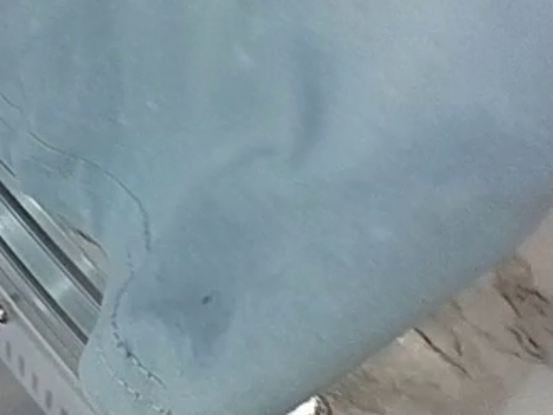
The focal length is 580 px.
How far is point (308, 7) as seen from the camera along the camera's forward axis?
9.3 centimetres

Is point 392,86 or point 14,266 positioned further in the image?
point 14,266

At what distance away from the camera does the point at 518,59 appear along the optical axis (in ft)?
0.250

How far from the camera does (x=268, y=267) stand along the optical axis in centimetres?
10.9

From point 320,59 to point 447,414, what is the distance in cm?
7.5

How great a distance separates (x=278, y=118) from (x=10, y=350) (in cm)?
20.5

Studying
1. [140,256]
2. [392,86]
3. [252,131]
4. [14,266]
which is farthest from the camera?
[14,266]

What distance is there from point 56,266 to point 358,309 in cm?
12.4

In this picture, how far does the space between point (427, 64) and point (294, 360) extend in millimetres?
57

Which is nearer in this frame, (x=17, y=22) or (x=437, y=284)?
(x=437, y=284)

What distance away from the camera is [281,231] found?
0.107 meters

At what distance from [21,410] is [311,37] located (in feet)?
0.866

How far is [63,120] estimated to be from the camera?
0.143 metres

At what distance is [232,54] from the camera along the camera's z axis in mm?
106

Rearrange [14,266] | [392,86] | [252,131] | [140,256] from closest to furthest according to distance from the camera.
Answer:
[392,86] < [252,131] < [140,256] < [14,266]

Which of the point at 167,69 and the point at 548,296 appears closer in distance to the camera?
the point at 548,296

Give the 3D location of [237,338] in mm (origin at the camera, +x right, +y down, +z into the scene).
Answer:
(-7, 25, 111)

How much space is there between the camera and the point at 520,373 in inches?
3.91

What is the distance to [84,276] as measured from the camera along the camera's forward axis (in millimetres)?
176

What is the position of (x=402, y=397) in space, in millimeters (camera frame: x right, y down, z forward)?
(28, 40, 118)

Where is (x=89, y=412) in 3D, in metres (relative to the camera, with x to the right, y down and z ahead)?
(-0.072, 0.084, 0.215)

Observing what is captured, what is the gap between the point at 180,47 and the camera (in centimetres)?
11.3

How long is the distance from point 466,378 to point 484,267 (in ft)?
0.084
